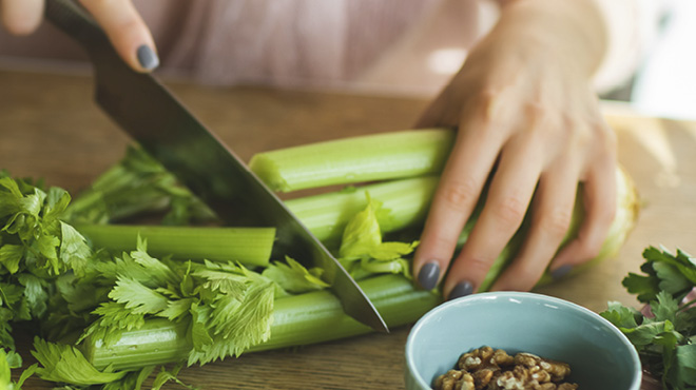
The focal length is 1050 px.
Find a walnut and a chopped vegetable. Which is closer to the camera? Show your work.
Walnut: pixel (544, 365), depth ≈ 48.0 cm
Chopped vegetable: pixel (354, 160), depth ≈ 59.3 cm
Compare the depths: 48.0 < 59.3
Closer: walnut
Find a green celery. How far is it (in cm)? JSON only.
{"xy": [285, 326], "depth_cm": 54.4}
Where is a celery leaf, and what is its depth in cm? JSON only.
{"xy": [69, 365], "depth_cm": 49.8}
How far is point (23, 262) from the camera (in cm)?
52.7
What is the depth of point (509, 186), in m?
0.57
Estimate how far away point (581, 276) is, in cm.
62.5
